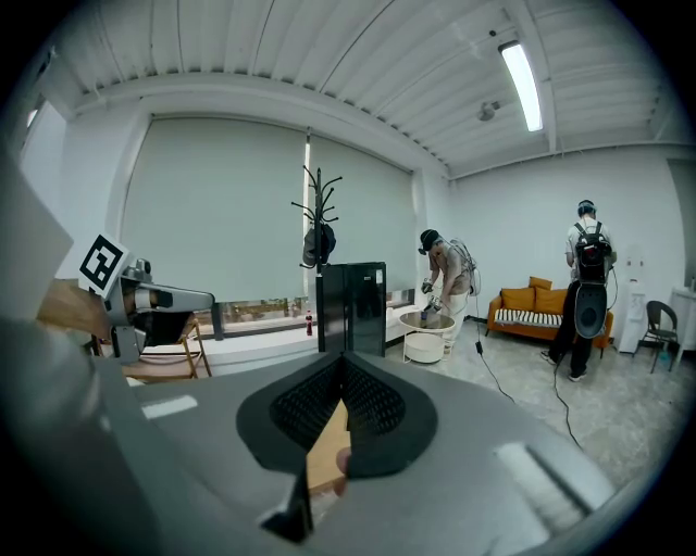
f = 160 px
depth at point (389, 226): 201 cm.
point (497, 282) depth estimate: 203 cm.
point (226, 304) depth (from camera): 127 cm.
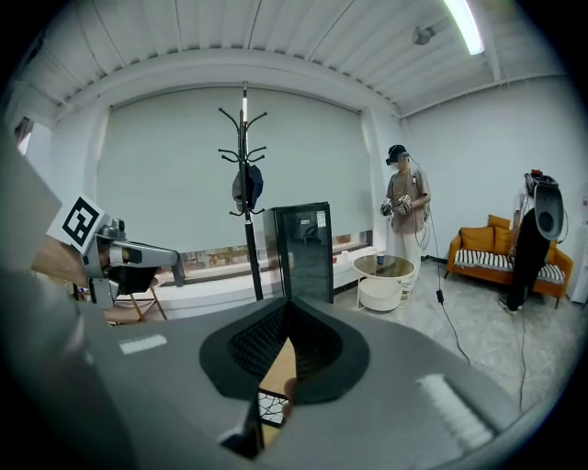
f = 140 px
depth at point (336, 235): 159 cm.
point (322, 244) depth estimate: 89 cm.
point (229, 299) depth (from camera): 104 cm.
